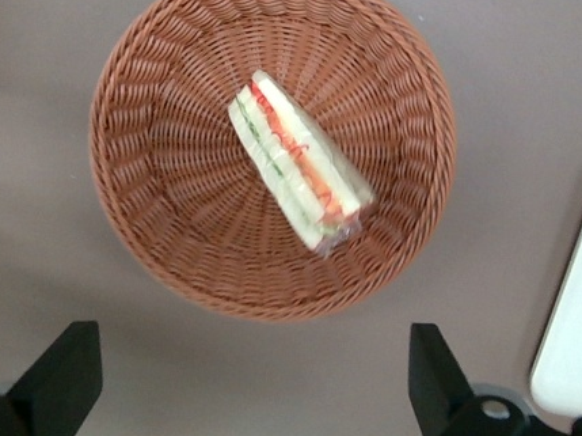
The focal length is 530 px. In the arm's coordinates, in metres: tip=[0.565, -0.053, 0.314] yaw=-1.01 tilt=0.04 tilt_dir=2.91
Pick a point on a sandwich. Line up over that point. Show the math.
Sandwich: pixel (297, 160)
Going straight down, the gripper lands at: (288, 177)
Error right in the image: about 0.006 m
Error up in the image: about 0.010 m
Image right, in the arm's axes = (cos(yaw), sin(yaw)) = (cos(-1.01), sin(-1.01)) = (0.532, -0.847)
Image up, in the arm's axes = (-sin(yaw), cos(yaw)) = (0.847, 0.532)
Move = error right * image right + error up * image up = 0.006 * (0.532, -0.847) + 0.010 * (0.847, 0.532) = (0.012, 0.000) m
Goal = tip + move = (0.565, -0.053) + (0.012, 0.000) = (0.577, -0.053) m
Length of the move = sqrt(0.012^2 + 0.000^2) = 0.012 m
Lined up before moving (within 0.02 m)? 0.012 < 0.02, so yes
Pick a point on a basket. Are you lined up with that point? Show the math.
Basket: pixel (160, 238)
Going straight down, the gripper lands at: (288, 177)
Error right in the image: about -0.117 m
Error up in the image: about -0.071 m
Image right, in the arm's axes = (cos(yaw), sin(yaw)) = (cos(-1.01), sin(-1.01)) = (0.532, -0.847)
Image up, in the arm's axes = (-sin(yaw), cos(yaw)) = (0.847, 0.532)
Move = error right * image right + error up * image up = -0.117 * (0.532, -0.847) + (-0.071) * (0.847, 0.532) = (-0.122, 0.061) m
Goal = tip + move = (0.565, -0.053) + (-0.122, 0.061) = (0.443, 0.008) m
Length of the move = sqrt((-0.122)^2 + 0.061^2) = 0.136 m
Lined up (within 0.02 m)? 0.136 >= 0.02, so no
